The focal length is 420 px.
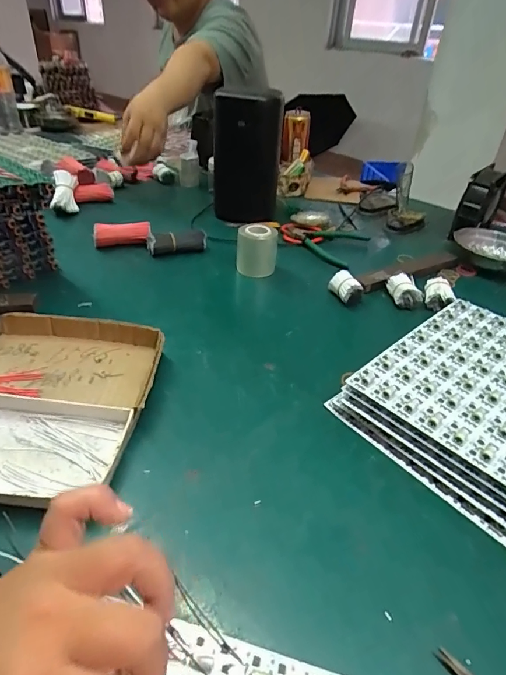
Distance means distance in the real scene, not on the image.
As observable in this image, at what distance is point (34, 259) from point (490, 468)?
0.576 meters

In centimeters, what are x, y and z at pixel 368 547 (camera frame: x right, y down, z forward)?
(8.4, 15.2, 30.6)

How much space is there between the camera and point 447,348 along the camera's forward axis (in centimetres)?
43.6

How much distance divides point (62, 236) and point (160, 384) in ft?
1.375

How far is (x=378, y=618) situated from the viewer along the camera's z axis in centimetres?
27.0

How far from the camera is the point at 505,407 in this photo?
0.372 meters

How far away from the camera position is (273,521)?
319 mm

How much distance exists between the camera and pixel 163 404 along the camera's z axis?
0.415m

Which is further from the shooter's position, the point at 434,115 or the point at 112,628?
the point at 434,115

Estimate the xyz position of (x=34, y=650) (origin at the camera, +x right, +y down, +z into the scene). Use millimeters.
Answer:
(-79, 112, 152)

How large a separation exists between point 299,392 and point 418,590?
199 mm

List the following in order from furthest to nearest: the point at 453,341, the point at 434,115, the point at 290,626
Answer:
the point at 434,115
the point at 453,341
the point at 290,626

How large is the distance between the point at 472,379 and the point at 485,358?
4.4 cm

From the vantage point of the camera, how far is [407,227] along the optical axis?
779 millimetres

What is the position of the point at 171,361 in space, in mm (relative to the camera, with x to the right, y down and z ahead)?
(-90, 27, 463)

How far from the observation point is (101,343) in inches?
18.14

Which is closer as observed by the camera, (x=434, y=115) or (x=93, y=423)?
(x=93, y=423)

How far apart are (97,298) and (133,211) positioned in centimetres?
30.1

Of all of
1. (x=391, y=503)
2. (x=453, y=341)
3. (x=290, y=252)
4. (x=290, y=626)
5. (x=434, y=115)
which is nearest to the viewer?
(x=290, y=626)

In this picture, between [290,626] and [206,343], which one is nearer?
[290,626]

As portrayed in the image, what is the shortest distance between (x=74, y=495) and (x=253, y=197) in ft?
2.176

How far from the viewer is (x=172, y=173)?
0.945m

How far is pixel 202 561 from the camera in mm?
293
